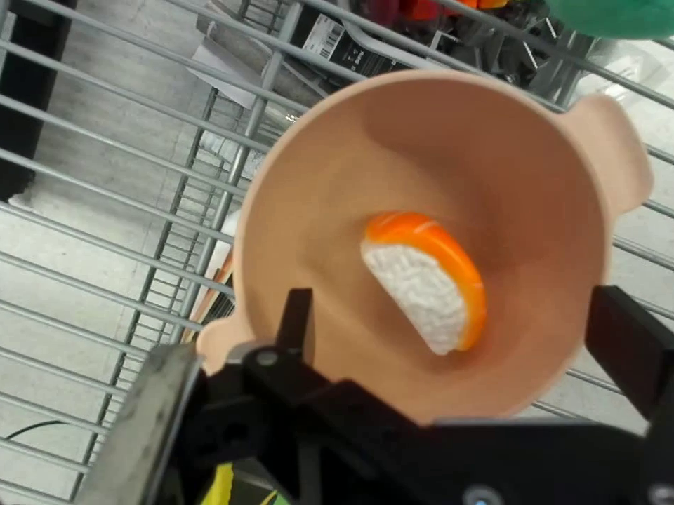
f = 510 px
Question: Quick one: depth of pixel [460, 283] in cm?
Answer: approx. 18.2 centimetres

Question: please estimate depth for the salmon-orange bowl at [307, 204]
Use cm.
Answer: approx. 18.8 centimetres

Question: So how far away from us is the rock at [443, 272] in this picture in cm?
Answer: rock not found

